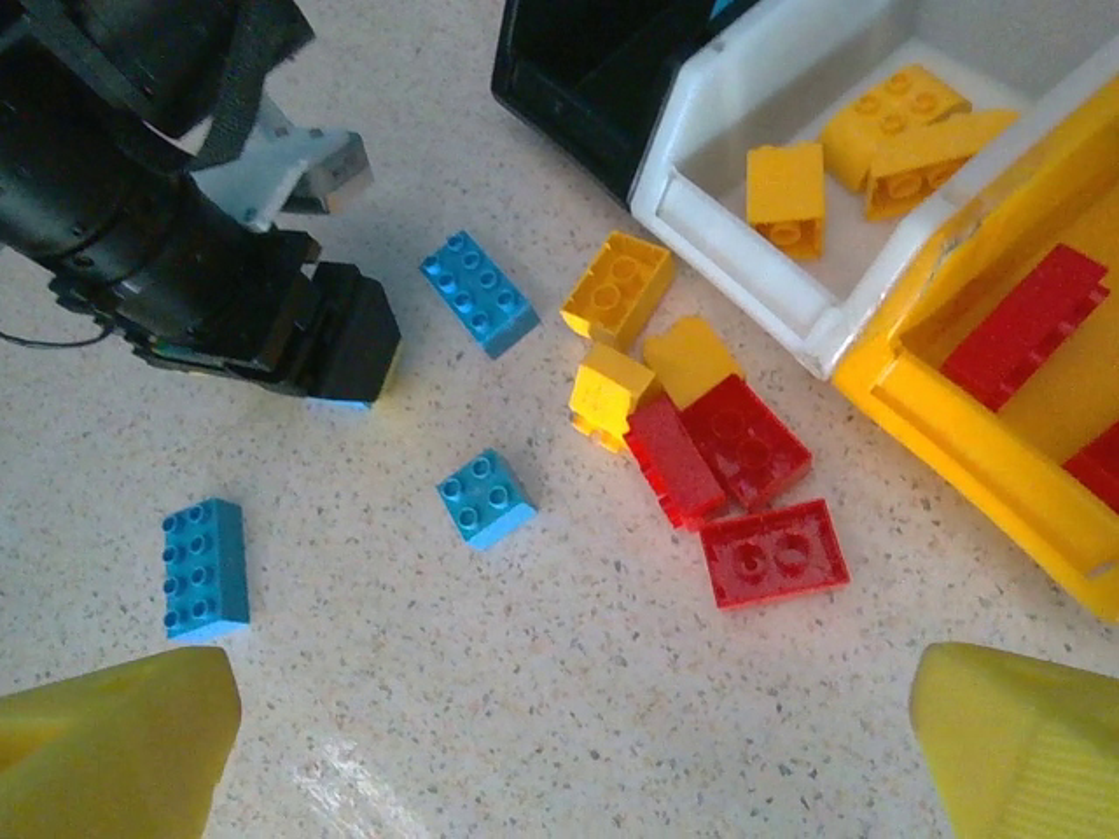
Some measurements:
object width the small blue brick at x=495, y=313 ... 3.1 centimeters.
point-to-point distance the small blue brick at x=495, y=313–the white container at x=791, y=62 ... 17.1 centimeters.
